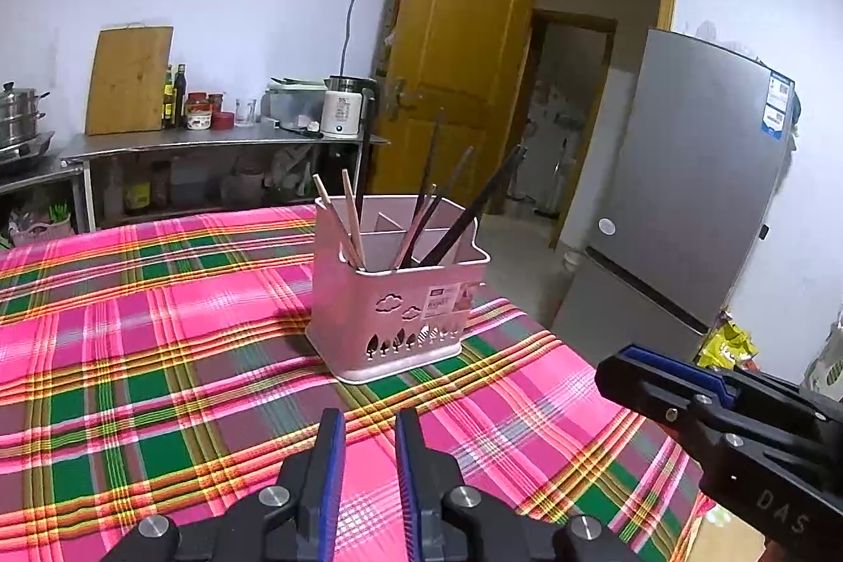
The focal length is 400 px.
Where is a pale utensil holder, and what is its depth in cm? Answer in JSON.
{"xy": [379, 322], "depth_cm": 33.1}
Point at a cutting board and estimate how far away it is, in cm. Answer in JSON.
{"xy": [129, 66], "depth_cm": 107.0}
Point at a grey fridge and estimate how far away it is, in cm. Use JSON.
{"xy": [637, 301], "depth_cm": 99.5}
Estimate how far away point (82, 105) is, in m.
1.07
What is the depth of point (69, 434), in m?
0.24
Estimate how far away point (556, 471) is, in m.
0.30
